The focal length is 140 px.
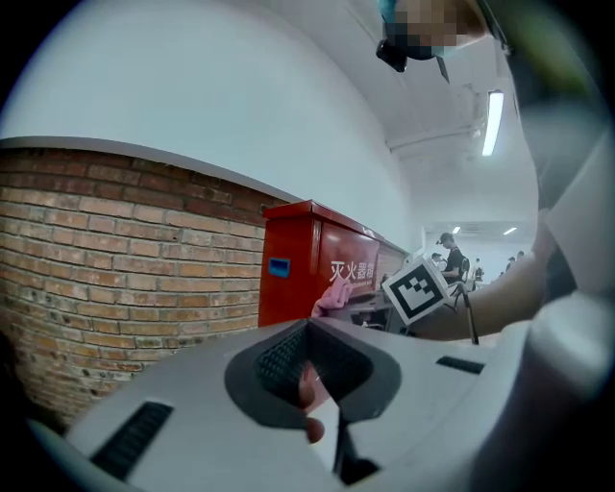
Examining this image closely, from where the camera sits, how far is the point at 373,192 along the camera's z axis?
1203mm

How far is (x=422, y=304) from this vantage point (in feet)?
0.476

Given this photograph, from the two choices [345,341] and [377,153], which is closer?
[345,341]

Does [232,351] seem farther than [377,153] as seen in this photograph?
No

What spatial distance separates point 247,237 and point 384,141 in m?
2.186

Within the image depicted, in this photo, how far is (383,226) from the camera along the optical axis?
1.388m

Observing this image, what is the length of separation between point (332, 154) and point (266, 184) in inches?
20.29

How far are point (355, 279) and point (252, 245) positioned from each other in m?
0.452

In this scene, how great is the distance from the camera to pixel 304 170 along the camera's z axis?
0.631 metres

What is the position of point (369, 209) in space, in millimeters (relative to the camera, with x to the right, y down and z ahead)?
(520, -319, 1132)

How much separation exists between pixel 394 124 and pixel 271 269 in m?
2.546

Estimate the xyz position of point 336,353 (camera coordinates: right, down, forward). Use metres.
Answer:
(0.018, 0.064, 0.076)

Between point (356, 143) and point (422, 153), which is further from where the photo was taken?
point (422, 153)

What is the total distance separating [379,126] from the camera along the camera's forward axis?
1.504m

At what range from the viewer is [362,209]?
104.8 centimetres

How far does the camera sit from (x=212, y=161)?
14.44 inches

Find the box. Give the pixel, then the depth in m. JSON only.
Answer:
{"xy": [312, 258], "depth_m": 0.254}

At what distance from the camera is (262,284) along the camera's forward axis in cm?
35.6
